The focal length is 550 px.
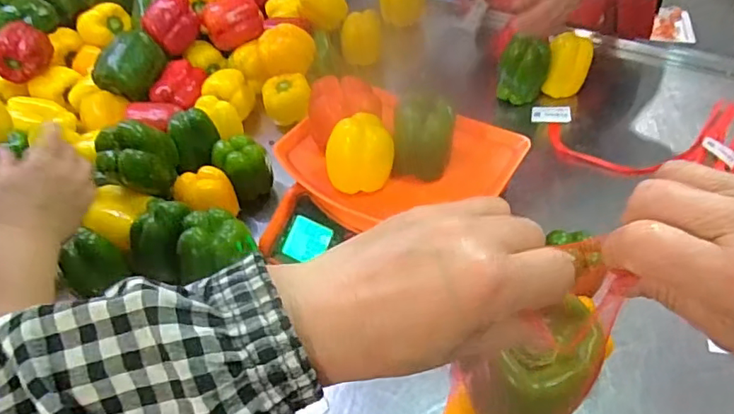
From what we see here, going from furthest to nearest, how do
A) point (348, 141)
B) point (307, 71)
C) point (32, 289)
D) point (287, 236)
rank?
point (307, 71)
point (287, 236)
point (348, 141)
point (32, 289)

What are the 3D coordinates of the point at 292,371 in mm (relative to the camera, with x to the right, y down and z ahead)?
(-29, 64, 210)

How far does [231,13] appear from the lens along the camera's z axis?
1003 millimetres

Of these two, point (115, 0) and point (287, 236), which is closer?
point (287, 236)

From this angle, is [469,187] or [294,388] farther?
[469,187]

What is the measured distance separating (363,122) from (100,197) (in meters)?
0.364

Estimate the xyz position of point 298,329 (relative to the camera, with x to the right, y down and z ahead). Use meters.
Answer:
(-0.027, 0.050, 0.218)

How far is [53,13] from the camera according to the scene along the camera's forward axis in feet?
3.566

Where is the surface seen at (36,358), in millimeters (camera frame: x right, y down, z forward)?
(-121, 56, 199)

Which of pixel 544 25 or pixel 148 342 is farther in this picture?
pixel 544 25

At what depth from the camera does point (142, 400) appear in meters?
0.200

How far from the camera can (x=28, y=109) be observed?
37.03 inches

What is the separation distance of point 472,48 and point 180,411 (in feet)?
3.752

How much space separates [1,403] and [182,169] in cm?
62.4

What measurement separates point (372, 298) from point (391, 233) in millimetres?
33

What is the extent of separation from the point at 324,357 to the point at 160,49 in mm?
904

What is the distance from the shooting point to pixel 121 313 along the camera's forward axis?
20.1 centimetres

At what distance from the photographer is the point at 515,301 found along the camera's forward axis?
22.5 cm

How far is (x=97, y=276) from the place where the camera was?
68.5cm

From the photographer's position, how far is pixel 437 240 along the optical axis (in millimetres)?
232

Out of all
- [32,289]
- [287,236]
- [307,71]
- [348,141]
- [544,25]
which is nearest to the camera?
[32,289]

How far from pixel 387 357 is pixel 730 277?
0.138 meters

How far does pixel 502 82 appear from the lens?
38.45 inches
